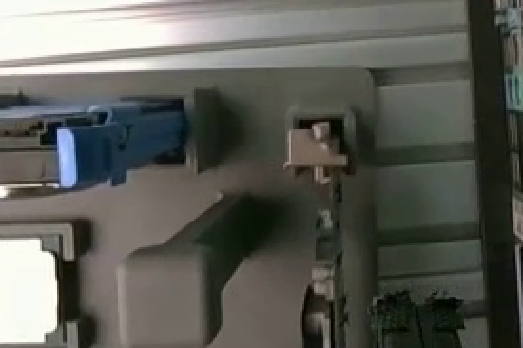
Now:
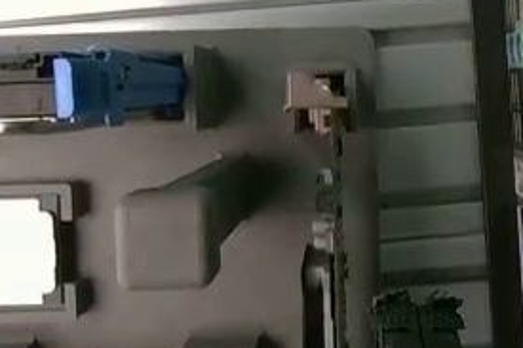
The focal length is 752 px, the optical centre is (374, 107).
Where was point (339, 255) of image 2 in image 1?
[339, 300]
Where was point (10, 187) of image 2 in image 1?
[12, 226]
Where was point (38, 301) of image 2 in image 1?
[41, 340]
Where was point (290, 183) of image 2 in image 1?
[290, 220]
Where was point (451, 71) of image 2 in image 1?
[450, 109]
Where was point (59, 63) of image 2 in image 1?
[62, 133]
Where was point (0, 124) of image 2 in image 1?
[4, 189]
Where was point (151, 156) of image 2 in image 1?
[152, 195]
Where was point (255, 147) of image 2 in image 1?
[255, 184]
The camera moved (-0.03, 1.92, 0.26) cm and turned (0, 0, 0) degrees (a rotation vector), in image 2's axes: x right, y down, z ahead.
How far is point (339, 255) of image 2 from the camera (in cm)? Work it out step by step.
Same point in image 1: (339, 300)
Lens distortion: small
With the camera's turn undone = (339, 300) rotated by (0, 0, 0) degrees = (339, 300)
Shift in y = 300 - 255 = 45 px
Pixels from centre = 300 - 107 = 193 px
Depth = (focal length * move down - pixels from centre * move ahead) / shift = (752 * 1.92 - 193 * 0.26) / 45 = (1443.84 - 50.18) / 45 = 1393.66 / 45 = 31.0 cm
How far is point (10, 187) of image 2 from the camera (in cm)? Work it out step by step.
Same point in image 1: (12, 226)
Lens distortion: small
With the camera's turn undone = (12, 226) rotated by (0, 0, 0) degrees = (12, 226)
Shift in y = 226 - 187 = 39 px
Pixels from centre = 226 - 107 = 119 px
Depth = (focal length * move down - pixels from centre * move ahead) / shift = (752 * 1.92 - 119 * 0.26) / 39 = (1443.84 - 30.94) / 39 = 1412.9 / 39 = 36.2 cm
